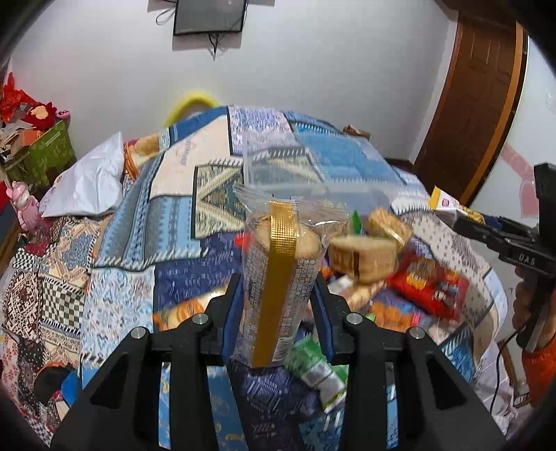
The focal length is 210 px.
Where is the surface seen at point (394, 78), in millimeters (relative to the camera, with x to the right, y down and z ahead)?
(959, -1209, 1271)

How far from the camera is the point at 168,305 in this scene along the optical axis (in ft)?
0.703

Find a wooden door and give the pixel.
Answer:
(476, 104)

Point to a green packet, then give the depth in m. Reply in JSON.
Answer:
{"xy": [316, 371], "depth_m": 0.154}

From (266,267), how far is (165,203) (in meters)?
0.315

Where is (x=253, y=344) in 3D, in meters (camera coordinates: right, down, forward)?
(-0.015, 0.074, 0.116)

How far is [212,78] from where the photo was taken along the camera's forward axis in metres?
1.045

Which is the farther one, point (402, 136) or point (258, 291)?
point (402, 136)

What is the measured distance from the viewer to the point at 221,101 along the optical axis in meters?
1.173

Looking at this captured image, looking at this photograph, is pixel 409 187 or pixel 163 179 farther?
pixel 409 187

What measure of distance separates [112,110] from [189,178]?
4.092ft

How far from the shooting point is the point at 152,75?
888mm

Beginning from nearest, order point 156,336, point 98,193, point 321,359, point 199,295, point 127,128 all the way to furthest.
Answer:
point 156,336
point 321,359
point 199,295
point 98,193
point 127,128

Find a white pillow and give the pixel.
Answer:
[90,187]

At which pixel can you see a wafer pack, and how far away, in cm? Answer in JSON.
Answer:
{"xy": [361, 257], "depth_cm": 20.5}

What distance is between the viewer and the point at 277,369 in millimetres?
166

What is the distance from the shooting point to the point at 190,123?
585 millimetres

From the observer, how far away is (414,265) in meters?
0.256

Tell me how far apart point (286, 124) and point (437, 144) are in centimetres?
191.1

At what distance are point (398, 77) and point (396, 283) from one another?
6.135 feet

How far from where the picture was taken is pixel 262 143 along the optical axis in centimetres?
48.0
